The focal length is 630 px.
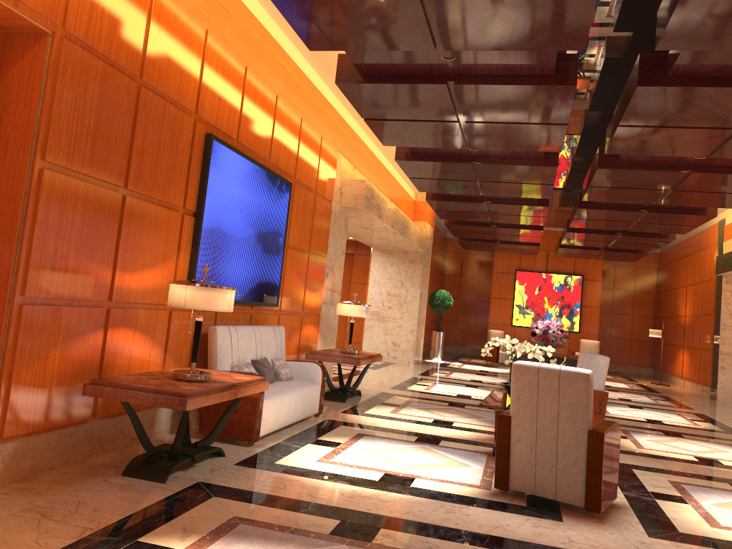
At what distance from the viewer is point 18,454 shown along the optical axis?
3.74 m

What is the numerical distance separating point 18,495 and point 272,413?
226 centimetres

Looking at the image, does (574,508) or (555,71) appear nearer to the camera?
(574,508)

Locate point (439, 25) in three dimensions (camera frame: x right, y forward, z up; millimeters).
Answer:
(525, 4537, 1603)

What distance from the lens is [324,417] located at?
22.5 ft

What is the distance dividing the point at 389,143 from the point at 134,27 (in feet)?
13.0

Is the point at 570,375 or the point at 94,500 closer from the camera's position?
the point at 94,500

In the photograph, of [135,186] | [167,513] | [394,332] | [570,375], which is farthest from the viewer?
[394,332]

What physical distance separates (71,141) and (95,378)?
62.5 inches

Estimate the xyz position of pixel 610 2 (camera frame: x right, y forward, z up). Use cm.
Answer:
(220, 569, 221)

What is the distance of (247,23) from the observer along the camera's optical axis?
6.15 metres

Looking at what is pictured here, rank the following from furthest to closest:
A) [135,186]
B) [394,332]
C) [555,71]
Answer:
[394,332] → [555,71] → [135,186]

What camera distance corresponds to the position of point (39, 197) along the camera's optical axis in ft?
12.1

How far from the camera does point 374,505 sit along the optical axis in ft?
13.0

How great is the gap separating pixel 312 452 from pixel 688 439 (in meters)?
5.25

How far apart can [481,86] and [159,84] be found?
274 centimetres

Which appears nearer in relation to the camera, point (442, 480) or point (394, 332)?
point (442, 480)

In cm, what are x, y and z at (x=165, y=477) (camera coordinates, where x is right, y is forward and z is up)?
(-127, 401, -144)

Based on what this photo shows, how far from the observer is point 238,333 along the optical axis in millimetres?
5810

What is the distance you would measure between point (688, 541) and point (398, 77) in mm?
4217

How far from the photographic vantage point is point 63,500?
3493 millimetres

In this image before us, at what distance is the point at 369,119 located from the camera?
700 cm

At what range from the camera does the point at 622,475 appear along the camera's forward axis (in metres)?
5.52
